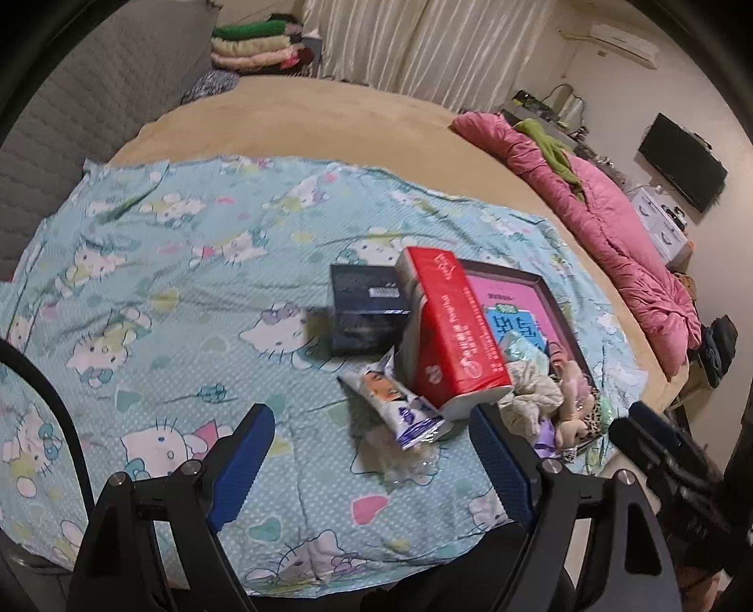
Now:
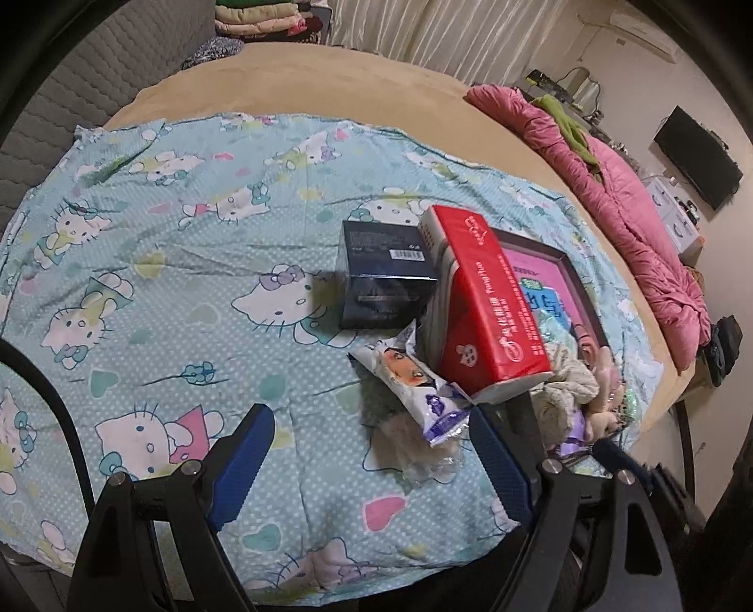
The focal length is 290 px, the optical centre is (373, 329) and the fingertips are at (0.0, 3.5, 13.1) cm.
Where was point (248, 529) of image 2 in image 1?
[253, 521]
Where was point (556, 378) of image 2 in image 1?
[523, 391]
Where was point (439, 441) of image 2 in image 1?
[409, 445]
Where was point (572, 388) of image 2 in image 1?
[536, 399]
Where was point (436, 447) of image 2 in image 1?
[409, 451]
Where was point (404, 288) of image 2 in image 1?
[385, 320]
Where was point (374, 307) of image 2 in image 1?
[359, 337]
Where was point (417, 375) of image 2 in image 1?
[393, 392]
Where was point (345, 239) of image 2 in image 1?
[332, 280]
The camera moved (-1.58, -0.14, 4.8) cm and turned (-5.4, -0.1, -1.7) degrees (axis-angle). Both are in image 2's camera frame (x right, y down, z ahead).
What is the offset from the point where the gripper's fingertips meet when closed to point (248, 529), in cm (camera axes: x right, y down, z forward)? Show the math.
In image 1: (253, 521)
Lens distortion: significant, but it mostly cancels in the depth
With the camera's turn undone = (253, 521) rotated by (5.4, 0.1, 1.7) degrees = (255, 480)
Parallax in y = 480 - 529 = -49 px
Pixels from centre = 480 - 329 = 151 px
Depth = (focal length * move down - pixels from centre * move ahead) / parallax = (290 * (-0.14) - 151 * 4.8) / (-49) = (-40.6 - 724.8) / (-49) = -765.4 / (-49) = 15.6 cm
Right of the camera ~ -9.0 cm
Down from the camera ~ 14.3 cm
Offset = (right, down, depth) - fingertips = (-9.0, 14.3, 15.6) - (0.0, 3.5, 13.1) = (-9.0, 10.8, 2.5) cm
Would the fingertips close on that exact spot? no
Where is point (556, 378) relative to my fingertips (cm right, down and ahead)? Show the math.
In image 1: (523, 391)
Lens distortion: too large to triangulate
Estimated depth ~ 25.3 cm
Right of the camera ~ 18.9 cm
Down from the camera ~ 5.1 cm
Offset = (right, down, depth) - fingertips = (18.9, 5.1, 25.3) - (0.0, 3.5, 13.1) = (18.9, 1.6, 12.2) cm
Would the fingertips close on that exact spot? no
